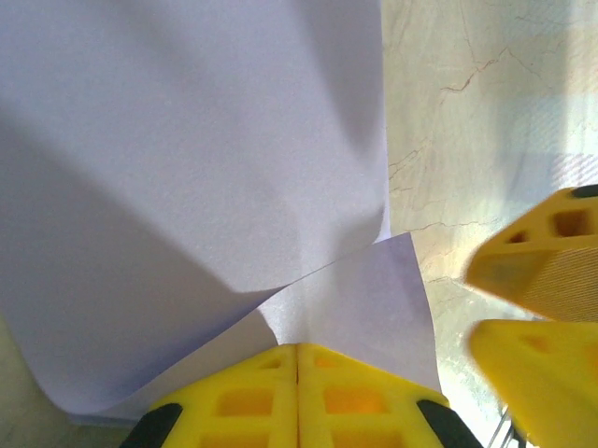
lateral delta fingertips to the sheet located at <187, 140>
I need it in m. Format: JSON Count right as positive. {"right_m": -0.020}
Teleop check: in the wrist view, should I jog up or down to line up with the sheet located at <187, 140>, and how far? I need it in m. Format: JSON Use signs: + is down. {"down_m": -0.057}
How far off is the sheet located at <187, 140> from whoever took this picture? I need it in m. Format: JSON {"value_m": 0.066}
